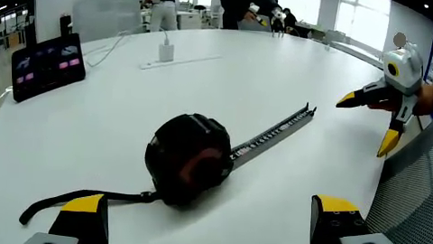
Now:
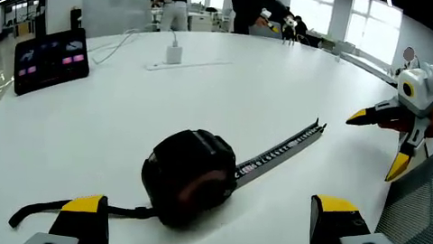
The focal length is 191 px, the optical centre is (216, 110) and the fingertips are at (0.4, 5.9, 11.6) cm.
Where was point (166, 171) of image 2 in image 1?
[167, 150]
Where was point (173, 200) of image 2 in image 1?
[175, 178]
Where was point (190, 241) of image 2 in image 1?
[193, 220]
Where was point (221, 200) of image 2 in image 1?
[219, 180]
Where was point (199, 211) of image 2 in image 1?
[199, 191]
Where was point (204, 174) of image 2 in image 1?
[201, 152]
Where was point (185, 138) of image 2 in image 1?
[182, 121]
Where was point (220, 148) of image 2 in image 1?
[215, 128]
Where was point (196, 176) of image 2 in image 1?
[194, 154]
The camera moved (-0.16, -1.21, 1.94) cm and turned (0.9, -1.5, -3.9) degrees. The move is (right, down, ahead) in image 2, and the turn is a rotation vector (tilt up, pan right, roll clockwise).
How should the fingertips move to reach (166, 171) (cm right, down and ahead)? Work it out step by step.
Match in image 1: (167, 150)
Lens distortion: too large to triangulate
Depth by eye ~ 13.6 cm
Right of the camera ~ -3.8 cm
Down from the camera ~ 4.6 cm
Offset = (right, down, depth) - fingertips = (-3.8, 4.6, 13.6) - (0.4, 5.9, 11.6) = (-4.2, -1.3, 2.0) cm
Between the fingers? no
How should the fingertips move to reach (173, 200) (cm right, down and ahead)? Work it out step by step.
Match in image 1: (175, 178)
Lens distortion: too large to triangulate
Depth by eye ~ 13.3 cm
Right of the camera ~ -3.3 cm
Down from the camera ~ 6.9 cm
Offset = (right, down, depth) - fingertips = (-3.3, 6.9, 13.3) - (0.4, 5.9, 11.6) = (-3.7, 1.0, 1.7) cm
Between the fingers? no
